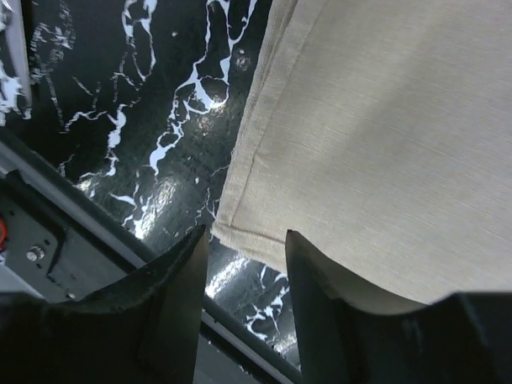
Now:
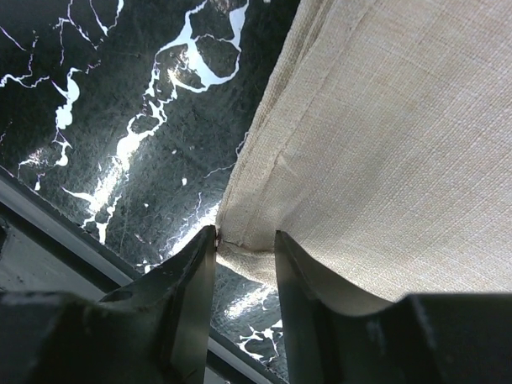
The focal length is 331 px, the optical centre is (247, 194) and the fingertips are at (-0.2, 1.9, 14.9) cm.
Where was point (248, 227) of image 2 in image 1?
[236, 210]
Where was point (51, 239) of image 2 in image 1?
[98, 239]
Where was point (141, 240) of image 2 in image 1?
[166, 232]
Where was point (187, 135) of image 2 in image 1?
[197, 145]
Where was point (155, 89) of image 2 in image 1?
[175, 114]
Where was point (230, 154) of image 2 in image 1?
[227, 156]
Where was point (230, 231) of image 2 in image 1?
[223, 215]
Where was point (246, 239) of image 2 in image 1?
[235, 220]
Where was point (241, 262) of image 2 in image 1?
[231, 238]
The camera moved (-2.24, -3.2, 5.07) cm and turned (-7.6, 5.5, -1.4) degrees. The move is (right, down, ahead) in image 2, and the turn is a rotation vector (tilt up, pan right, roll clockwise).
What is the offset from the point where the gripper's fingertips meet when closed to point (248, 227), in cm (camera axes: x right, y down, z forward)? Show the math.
Same point in image 1: (236, 210)
Lens distortion: small
With the camera's turn undone = (236, 210) rotated by (7.6, -5.5, 1.4) degrees = (204, 165)
Shift in y = 165 - 227 = -62 px
Pixels from centre = 165 - 194 = -29 px
Depth = (focal length * move down - pixels from centre * move ahead) / shift = (331 * (-3.2) - (-29) * 5.07) / (-62) = (-1059.2 - (-147.03)) / (-62) = -912.17 / (-62) = 14.7 cm
Right of the camera = (x - centre x) * depth / focal length = (248 - 247) * 14.7 / 331 = 0.0 cm
Down from the camera = (y - centre y) * depth / focal length = (227 - 194) * 14.7 / 331 = 1.5 cm
Offset = (right, down, depth) - fingertips = (0.0, 1.5, 14.7) - (-0.2, 1.9, 14.9) = (0.2, -0.4, -0.2) cm
Between the fingers? yes
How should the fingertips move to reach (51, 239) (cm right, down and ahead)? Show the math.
Same point in image 1: (98, 239)
Lens distortion: small
With the camera's turn undone = (98, 239) rotated by (7.6, -5.5, 1.4) degrees = (59, 192)
Shift in y = 192 - 239 = -47 px
Pixels from centre = 192 - 194 = -2 px
Depth = (focal length * move down - pixels from centre * move ahead) / shift = (331 * (-3.2) - (-2) * 5.07) / (-47) = (-1059.2 - (-10.14)) / (-47) = -1049.06 / (-47) = 22.3 cm
Right of the camera ~ -13.4 cm
Down from the camera ~ 3.1 cm
Offset = (right, down, depth) - fingertips = (-13.4, 3.1, 22.3) - (-0.2, 1.9, 14.9) = (-13.2, 1.2, 7.4) cm
Between the fingers? no
